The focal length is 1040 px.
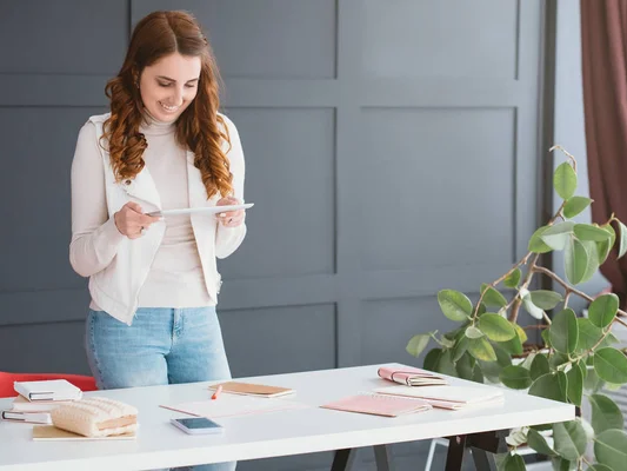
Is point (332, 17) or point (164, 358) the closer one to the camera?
point (164, 358)

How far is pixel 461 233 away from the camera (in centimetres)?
436

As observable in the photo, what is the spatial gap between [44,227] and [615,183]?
2.23 meters

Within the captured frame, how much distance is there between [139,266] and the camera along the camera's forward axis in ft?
8.37

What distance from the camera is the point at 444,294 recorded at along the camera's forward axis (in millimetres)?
3275

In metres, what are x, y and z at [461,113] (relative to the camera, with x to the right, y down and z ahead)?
(0.62, -0.51, 4.33)

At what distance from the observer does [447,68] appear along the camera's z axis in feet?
14.1

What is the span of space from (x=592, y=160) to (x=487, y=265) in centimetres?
61

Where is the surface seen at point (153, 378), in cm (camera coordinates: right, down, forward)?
(-39, 35, 255)

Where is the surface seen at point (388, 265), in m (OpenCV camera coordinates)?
(0.31, 0.12, 4.23)

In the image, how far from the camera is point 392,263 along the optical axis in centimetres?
424

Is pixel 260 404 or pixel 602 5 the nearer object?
pixel 260 404

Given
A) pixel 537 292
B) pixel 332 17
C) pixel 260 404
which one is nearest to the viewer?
pixel 260 404

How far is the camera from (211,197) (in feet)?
8.71

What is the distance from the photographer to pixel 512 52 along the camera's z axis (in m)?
4.39

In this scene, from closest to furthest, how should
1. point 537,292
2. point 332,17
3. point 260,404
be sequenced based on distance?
point 260,404, point 537,292, point 332,17

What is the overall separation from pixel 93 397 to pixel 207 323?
0.49 m

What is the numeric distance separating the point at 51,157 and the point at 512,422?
207 centimetres

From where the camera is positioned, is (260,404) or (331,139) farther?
(331,139)

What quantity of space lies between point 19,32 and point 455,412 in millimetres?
2171

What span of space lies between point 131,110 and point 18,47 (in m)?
1.16

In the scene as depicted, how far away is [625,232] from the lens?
3.41 m

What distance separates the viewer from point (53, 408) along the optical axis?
215cm
